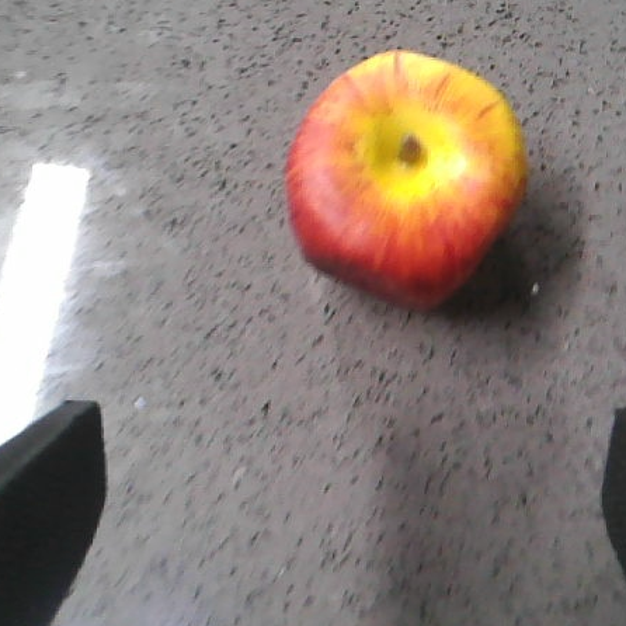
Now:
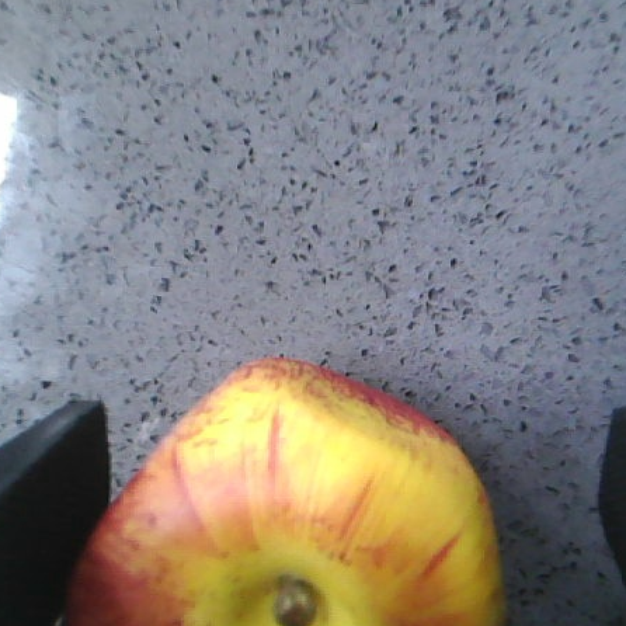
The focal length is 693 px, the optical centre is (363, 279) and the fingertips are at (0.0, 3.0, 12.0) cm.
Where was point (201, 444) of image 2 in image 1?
[359, 66]
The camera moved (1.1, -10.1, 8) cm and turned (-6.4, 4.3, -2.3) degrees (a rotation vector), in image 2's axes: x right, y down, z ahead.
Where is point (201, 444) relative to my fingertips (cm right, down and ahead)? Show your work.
Same point in image 1: (359, 66)
Lens distortion: small
Corrected for the turn = (359, 66) rotated by (6.4, -4.3, 2.3) degrees = (316, -24)
Parallax in y = -24 - 444 = -468 px
Pixels from centre = -24 - 279 = -303 px
Depth = (focal length * move down - pixels from centre * move ahead) / parallax = (693 * (-10.1) - (-303) * 8) / (-468) = (-6999.3 - (-2424)) / (-468) = -4575.3 / (-468) = 9.8 cm
Right of the camera = (x - centre x) * depth / focal length = (201 - 363) * 9.8 / 693 = -2.3 cm
Down from the camera = (y - centre y) * depth / focal length = (444 - 279) * 9.8 / 693 = 2.3 cm
From the fingertips = (right, down, depth) - fingertips = (-2.3, 2.3, 9.8) - (0.0, 3.0, 12.0) = (-2.3, -0.7, -2.2) cm
Between the fingers? maybe
